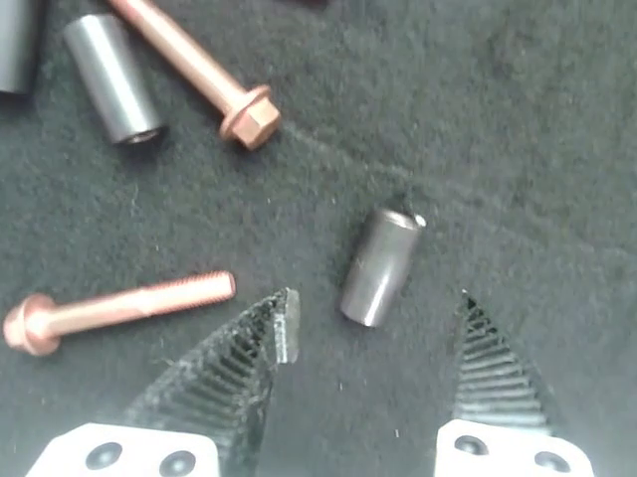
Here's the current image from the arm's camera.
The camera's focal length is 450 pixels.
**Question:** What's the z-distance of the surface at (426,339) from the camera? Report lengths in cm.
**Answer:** Somewhere near 17 centimeters.

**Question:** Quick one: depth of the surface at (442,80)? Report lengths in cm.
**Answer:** That's 15 centimeters.

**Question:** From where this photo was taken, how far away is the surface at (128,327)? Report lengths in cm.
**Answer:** I'd estimate 17 centimeters.

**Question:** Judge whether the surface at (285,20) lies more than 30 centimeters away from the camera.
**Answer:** No

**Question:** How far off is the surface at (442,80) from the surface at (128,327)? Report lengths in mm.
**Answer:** Somewhere around 144 millimeters.

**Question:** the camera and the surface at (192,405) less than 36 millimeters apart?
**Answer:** No

